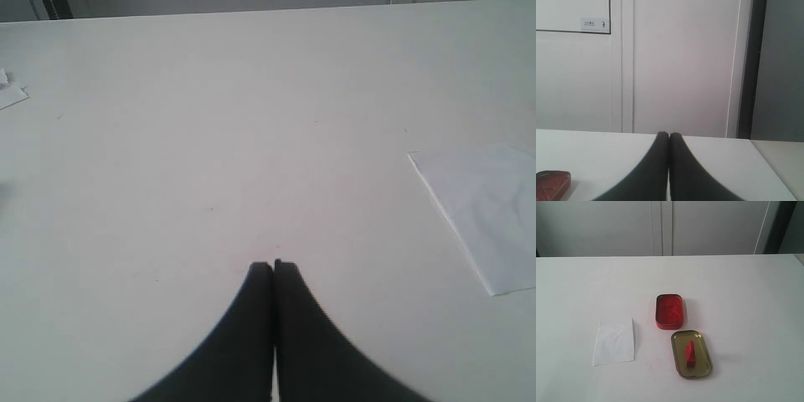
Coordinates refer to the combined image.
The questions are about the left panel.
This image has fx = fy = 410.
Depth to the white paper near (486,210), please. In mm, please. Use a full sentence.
Along the camera's viewing axis, the white paper near (486,210) is 363 mm out.
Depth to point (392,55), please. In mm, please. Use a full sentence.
Along the camera's viewing axis, point (392,55) is 610 mm out.
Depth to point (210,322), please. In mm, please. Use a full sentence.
Along the camera's viewing axis, point (210,322) is 282 mm out.
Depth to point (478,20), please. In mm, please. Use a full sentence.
Along the camera's viewing axis, point (478,20) is 697 mm out.
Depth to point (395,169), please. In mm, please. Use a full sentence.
Along the camera's viewing axis, point (395,169) is 411 mm out.
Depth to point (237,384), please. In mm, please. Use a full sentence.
Along the camera's viewing axis, point (237,384) is 63 mm out.
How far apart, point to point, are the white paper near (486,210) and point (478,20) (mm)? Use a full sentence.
The vector from the white paper near (486,210) to point (478,20) has a length of 476 mm.
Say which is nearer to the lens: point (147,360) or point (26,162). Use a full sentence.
The nearer to the camera, of point (147,360) and point (26,162), is point (147,360).
